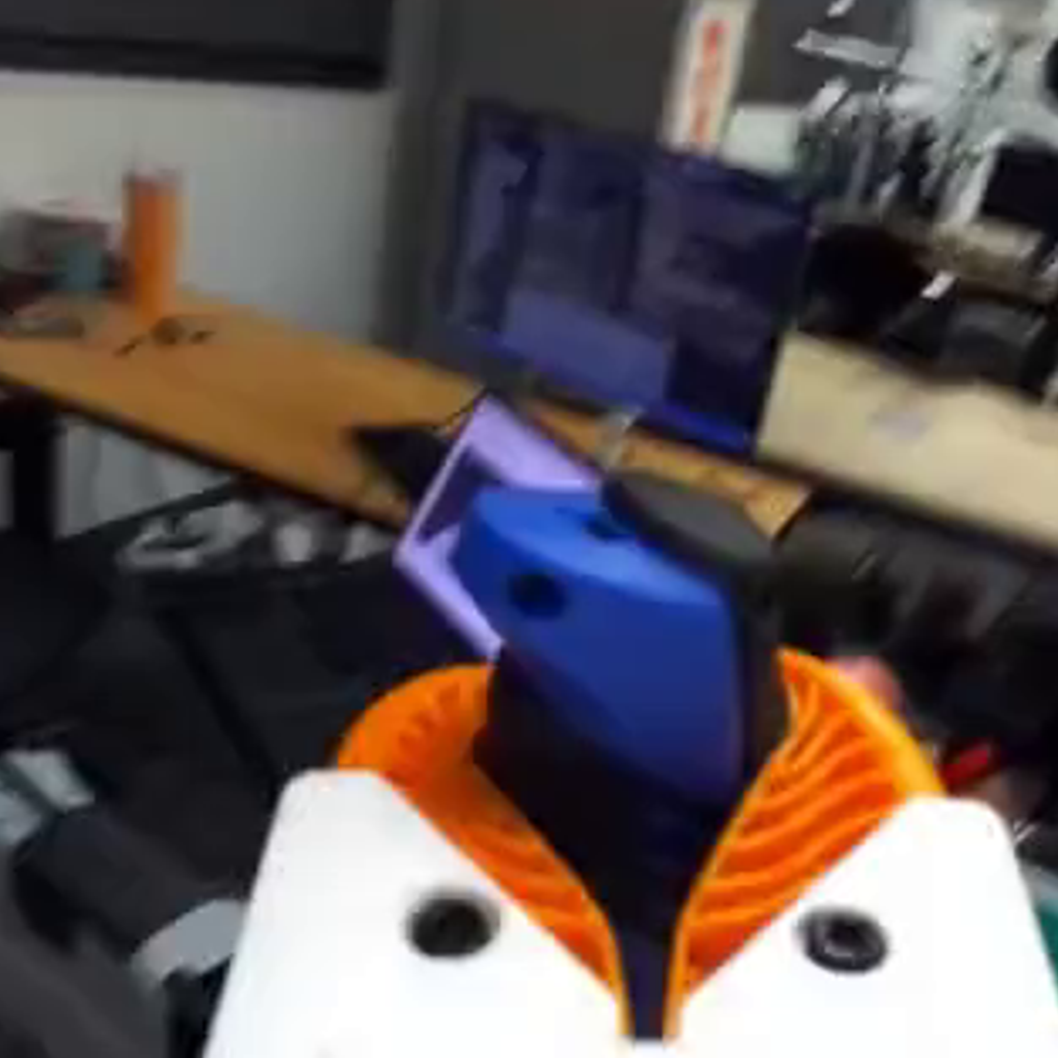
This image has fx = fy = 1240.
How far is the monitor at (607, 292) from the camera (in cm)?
168.4
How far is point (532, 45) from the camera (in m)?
3.125
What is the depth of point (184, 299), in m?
2.299
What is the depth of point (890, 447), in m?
2.360
